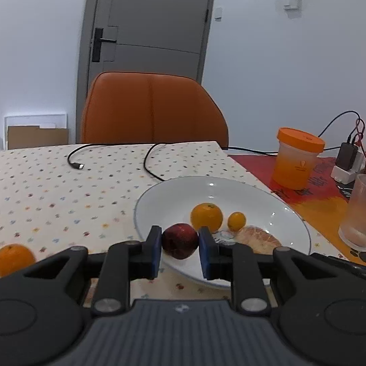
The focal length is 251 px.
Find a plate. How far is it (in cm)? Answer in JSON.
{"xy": [150, 204], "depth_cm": 29.7}
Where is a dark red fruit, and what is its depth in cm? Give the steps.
Position in the image: (180, 240)
Edges: (180, 223), (180, 260)
Span in the image = 260 - 223 = 37 px
Actual span ≈ 2.1 cm
Distance = focal length * actual span / span in the image = 251 * 2.1 / 37 = 14.2 cm
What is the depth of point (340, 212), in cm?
41.3
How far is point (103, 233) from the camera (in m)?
0.276
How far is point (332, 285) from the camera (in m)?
0.062
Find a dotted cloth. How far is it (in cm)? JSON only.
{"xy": [16, 191], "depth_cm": 32.1}
